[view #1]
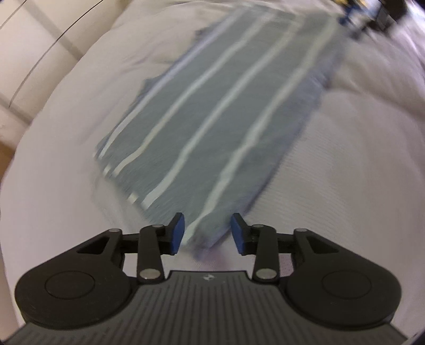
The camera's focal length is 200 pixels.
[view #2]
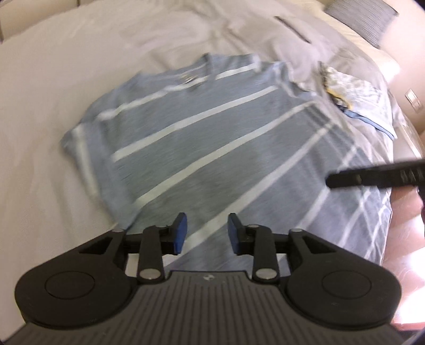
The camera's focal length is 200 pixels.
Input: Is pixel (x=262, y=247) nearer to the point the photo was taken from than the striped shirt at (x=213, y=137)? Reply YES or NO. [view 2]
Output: YES
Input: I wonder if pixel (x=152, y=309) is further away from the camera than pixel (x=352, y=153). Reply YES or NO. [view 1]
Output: NO
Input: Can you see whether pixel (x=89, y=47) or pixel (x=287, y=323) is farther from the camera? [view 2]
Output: Pixel (x=89, y=47) is further away.
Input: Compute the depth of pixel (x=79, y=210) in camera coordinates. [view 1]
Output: Around 29.8 centimetres.
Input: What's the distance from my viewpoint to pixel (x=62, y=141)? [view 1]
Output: Looks like 42.4 centimetres.
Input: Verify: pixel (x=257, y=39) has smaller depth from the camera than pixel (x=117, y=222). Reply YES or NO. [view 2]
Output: NO
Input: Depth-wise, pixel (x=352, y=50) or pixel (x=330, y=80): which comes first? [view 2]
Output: Looks like pixel (x=330, y=80).
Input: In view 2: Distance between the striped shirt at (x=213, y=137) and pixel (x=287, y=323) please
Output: About 28.0 centimetres.
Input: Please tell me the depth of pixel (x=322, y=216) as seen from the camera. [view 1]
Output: About 15.1 centimetres.
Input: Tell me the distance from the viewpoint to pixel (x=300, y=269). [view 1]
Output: About 6.0 centimetres from the camera.
